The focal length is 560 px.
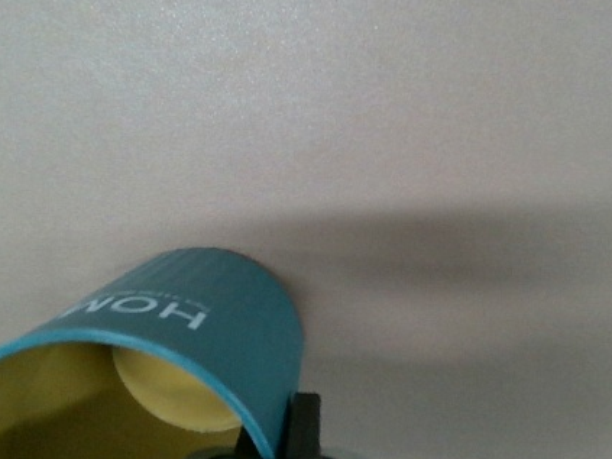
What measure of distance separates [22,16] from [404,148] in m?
0.14

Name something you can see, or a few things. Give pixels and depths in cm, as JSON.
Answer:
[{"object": "cup", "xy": [135, 410], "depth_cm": 20.8}]

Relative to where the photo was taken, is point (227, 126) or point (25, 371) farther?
point (227, 126)

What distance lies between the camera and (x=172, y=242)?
20.9 centimetres

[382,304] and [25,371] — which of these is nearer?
[25,371]

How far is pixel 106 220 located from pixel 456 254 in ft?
0.42

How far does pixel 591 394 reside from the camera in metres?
0.21

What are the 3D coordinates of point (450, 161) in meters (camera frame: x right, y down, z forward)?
(0.052, -0.024, 0.198)

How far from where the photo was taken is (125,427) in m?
0.20

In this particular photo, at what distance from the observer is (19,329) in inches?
8.64

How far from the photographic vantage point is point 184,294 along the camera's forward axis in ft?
0.51

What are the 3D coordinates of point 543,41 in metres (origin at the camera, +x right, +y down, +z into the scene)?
(0.082, -0.065, 0.188)

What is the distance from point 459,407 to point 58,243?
0.16 meters

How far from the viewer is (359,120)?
7.76 inches

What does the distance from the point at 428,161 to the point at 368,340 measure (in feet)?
0.23

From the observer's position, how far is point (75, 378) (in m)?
0.19

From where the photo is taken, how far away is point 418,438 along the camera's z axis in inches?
8.52

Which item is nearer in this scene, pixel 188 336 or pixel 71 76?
pixel 188 336
